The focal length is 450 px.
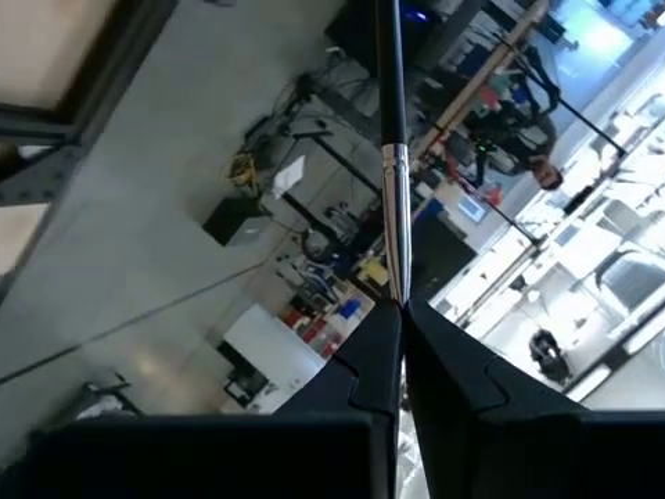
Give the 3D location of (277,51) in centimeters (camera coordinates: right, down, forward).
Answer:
(-27.6, -100.7, 232.0)

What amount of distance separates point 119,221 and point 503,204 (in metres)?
2.52

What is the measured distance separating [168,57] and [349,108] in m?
1.35

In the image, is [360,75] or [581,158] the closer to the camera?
[360,75]

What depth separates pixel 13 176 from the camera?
13.67 inches

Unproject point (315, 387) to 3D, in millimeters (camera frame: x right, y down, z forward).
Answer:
(-2, 20, 65)

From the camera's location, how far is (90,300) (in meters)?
2.65

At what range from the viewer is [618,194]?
3.89 metres

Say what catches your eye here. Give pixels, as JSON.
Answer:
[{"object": "thin brush", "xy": [392, 153]}]

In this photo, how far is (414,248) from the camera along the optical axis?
115.81 inches

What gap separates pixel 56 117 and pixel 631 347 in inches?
113.47

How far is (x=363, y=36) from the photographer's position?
7.984 feet

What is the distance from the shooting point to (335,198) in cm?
472.3

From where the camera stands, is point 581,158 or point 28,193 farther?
point 581,158

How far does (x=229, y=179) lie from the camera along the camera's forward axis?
2967mm

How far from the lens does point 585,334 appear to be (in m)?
3.57

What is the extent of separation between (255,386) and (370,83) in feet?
11.38

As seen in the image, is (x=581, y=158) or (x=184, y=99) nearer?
(x=184, y=99)
